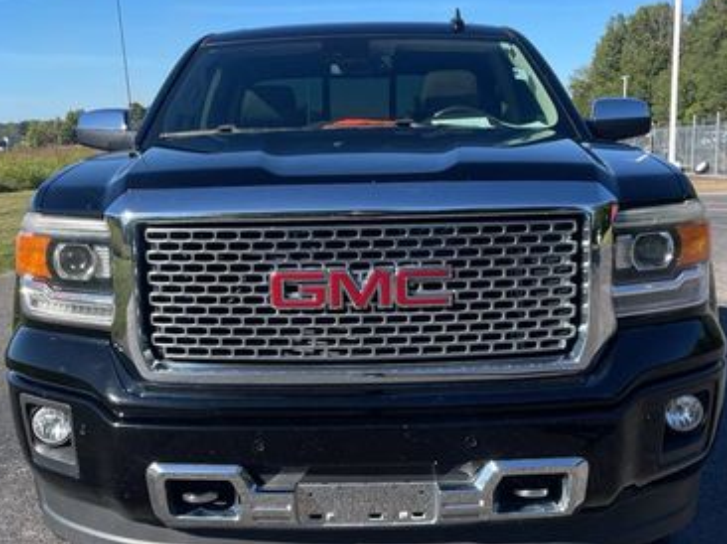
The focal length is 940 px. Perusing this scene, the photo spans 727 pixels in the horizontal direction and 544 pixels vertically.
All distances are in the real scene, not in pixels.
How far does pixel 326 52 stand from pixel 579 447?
2.45 meters

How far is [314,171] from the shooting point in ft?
8.59

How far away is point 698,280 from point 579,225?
0.46 m

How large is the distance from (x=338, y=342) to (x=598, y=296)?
28.3 inches

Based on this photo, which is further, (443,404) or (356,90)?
(356,90)

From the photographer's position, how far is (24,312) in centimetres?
280

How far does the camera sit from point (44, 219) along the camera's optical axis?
2.75m

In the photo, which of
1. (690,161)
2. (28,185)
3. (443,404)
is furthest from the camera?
(690,161)

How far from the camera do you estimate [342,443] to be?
247cm

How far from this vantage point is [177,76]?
13.9ft

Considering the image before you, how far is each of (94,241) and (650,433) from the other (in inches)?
64.5

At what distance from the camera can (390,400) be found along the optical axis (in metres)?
2.49

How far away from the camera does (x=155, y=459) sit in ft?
8.21

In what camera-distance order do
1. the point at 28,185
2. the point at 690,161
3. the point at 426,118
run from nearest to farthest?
the point at 426,118 → the point at 28,185 → the point at 690,161

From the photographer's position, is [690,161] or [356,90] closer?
[356,90]

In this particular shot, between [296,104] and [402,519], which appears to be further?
[296,104]

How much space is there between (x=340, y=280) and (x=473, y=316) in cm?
37

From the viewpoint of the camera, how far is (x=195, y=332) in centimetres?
257

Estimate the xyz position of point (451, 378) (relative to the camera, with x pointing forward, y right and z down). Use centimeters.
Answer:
(253, 24, 29)

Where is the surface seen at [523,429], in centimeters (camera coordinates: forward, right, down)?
(247, 42, 41)

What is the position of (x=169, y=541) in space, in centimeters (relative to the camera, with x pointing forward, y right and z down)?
(263, -55, 76)

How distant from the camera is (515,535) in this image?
8.47 ft

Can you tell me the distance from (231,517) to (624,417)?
109cm
